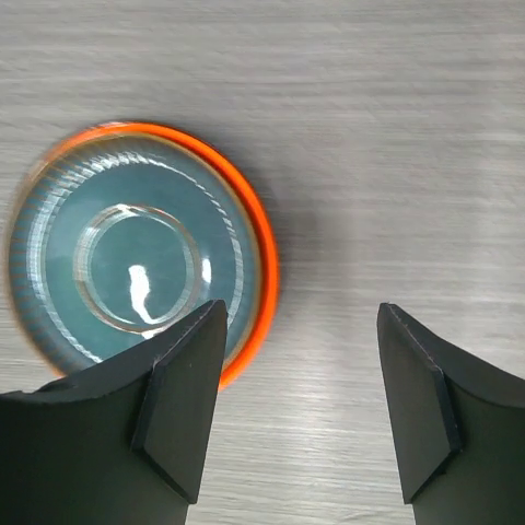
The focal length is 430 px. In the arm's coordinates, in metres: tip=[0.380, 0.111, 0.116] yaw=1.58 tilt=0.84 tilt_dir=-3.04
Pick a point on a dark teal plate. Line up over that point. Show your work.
Dark teal plate: at (132, 234)
Where the gripper would land: (320, 287)
Error right in the image: about -0.101 m
Error up in the image: about 0.029 m
Image right, in the arm's axes = (cos(yaw), sin(yaw)) = (cos(1.58), sin(1.58)) = (-0.009, 1.000)
Image up, in the arm's axes = (-sin(yaw), cos(yaw)) = (-1.000, -0.009)
Move = error right * image right + error up * image up = -0.101 * (-0.009, 1.000) + 0.029 * (-1.000, -0.009) = (-0.028, -0.101) m
New position = tip + move = (0.380, 0.111) + (-0.028, -0.101) = (0.352, 0.010) m
Length of the move = sqrt((-0.028)^2 + (-0.101)^2) = 0.105 m
Lined up to begin with (within 0.02 m)? 0.105 >= 0.02, so no
